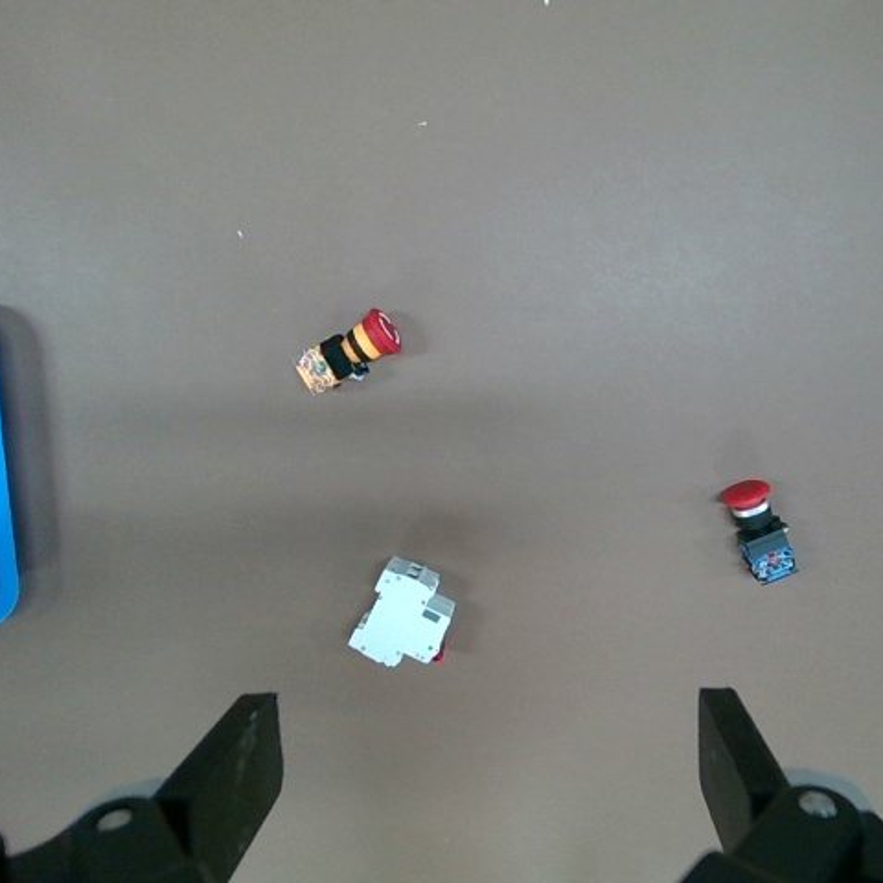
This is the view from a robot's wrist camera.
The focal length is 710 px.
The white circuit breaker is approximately 60 mm in width.
